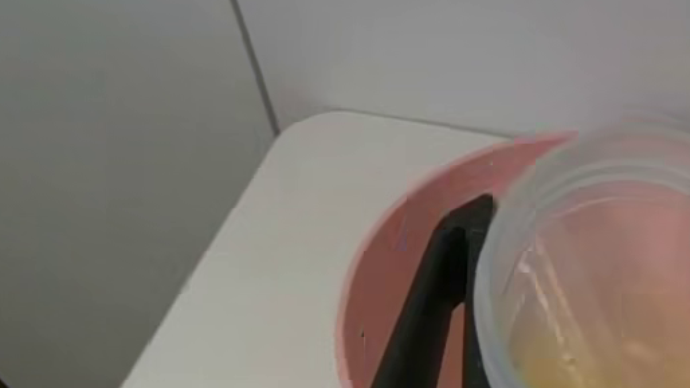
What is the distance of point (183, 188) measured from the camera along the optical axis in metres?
0.54

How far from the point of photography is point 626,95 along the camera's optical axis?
0.36m

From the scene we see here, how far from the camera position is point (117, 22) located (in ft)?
1.46

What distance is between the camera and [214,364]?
36.1 centimetres

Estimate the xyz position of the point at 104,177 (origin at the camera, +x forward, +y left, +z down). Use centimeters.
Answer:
(56.4, 14.0, -0.8)

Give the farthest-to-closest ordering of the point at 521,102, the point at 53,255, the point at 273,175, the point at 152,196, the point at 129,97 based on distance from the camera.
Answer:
the point at 53,255 → the point at 152,196 → the point at 129,97 → the point at 273,175 → the point at 521,102

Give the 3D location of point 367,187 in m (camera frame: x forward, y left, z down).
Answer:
(0.406, -0.012, -0.003)

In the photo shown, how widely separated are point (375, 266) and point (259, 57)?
17.4 cm

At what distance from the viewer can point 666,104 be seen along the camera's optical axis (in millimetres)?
354

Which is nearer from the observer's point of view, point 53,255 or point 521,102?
point 521,102

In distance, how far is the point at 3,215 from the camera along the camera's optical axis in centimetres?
65.1

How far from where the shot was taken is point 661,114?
0.36 m

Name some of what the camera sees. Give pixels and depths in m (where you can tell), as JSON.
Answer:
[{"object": "pink bowl", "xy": [388, 274], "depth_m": 0.291}, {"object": "tube", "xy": [643, 290]}]

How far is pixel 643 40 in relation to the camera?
0.34m

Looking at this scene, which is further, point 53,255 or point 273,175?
point 53,255

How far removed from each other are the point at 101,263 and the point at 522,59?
391mm

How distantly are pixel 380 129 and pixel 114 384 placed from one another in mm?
512

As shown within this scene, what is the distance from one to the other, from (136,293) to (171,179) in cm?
16.8
